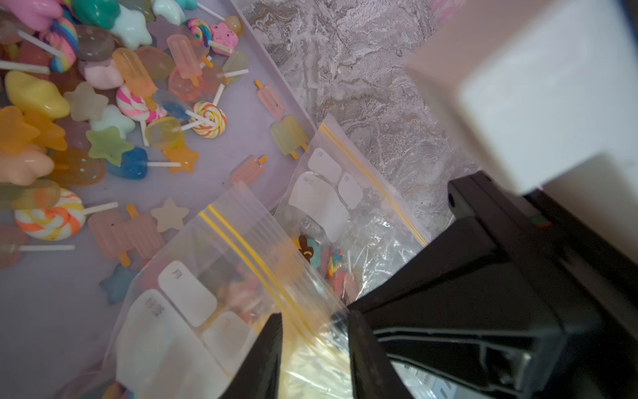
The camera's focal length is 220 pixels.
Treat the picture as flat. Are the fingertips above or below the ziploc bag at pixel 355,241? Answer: Below
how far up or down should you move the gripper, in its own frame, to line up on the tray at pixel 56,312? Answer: Down 0.9 inches
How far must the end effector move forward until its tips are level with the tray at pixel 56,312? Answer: About 0.9 inches
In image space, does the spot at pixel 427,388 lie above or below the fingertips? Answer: Below
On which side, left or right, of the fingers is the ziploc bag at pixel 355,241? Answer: Right
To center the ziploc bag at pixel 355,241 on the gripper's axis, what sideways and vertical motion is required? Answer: Right 1.5 inches; down 1.9 inches
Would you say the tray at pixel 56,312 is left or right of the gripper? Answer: Left
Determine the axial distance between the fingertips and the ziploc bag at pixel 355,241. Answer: About 4.5 inches
